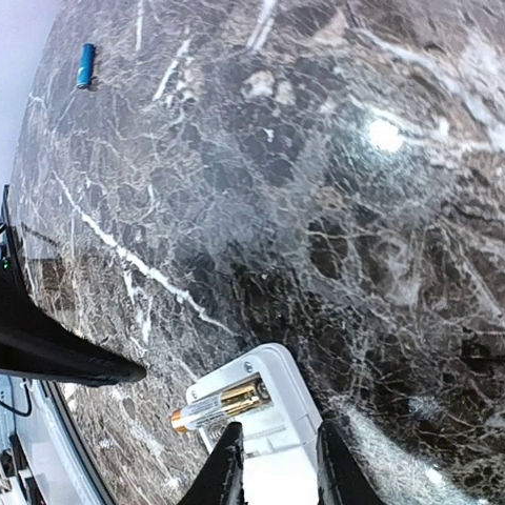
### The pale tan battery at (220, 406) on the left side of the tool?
Yes

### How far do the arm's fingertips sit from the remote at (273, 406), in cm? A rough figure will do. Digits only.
2

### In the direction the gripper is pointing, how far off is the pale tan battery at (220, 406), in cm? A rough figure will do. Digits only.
2

